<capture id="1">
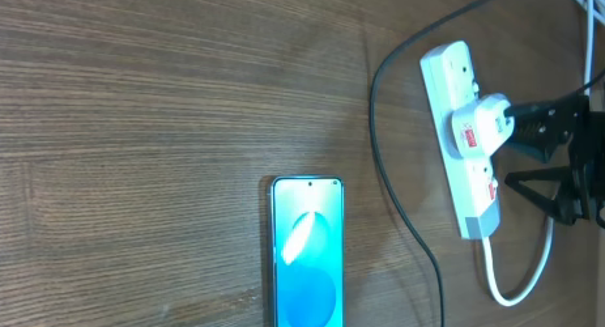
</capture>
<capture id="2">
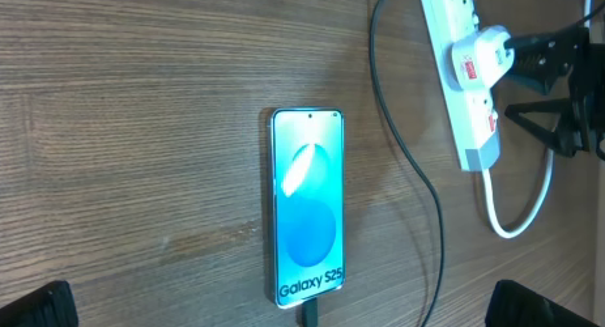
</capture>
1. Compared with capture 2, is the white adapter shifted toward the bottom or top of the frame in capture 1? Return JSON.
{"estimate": "bottom"}
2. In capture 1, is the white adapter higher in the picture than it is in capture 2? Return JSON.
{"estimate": "no"}
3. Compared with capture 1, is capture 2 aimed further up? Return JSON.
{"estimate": "no"}
